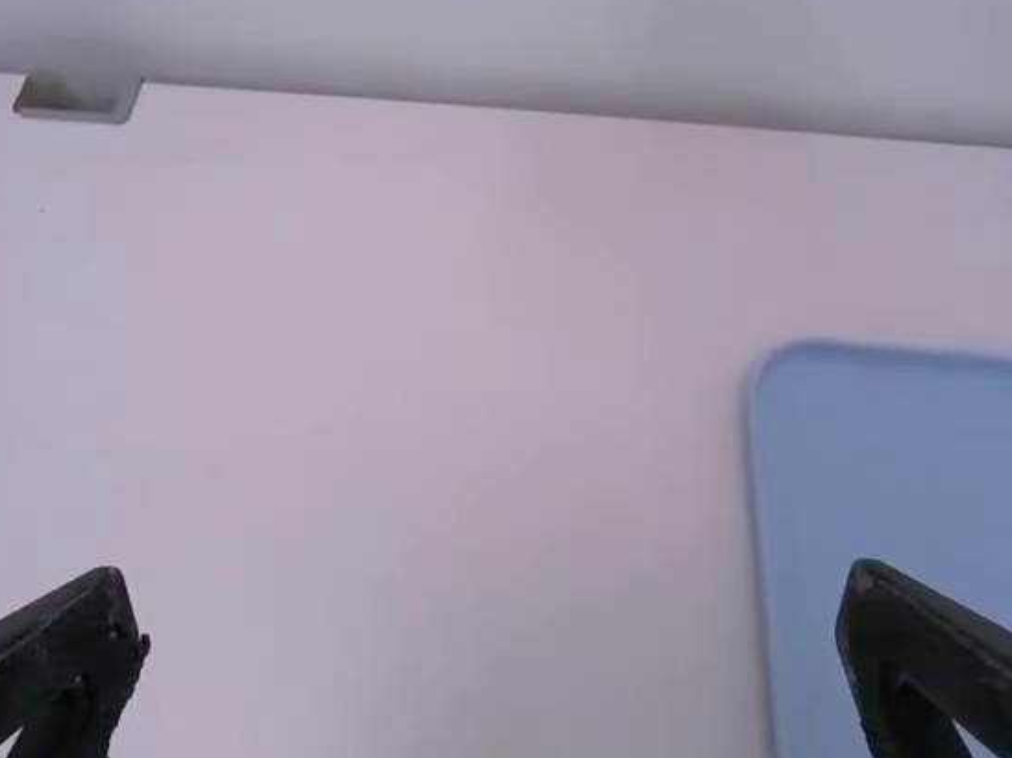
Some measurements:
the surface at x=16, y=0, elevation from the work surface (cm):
2.9
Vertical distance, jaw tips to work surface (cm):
21.0
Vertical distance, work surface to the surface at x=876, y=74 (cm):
2.7
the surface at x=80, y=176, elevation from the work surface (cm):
0.0
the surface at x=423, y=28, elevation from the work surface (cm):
3.1
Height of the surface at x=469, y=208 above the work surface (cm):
0.0
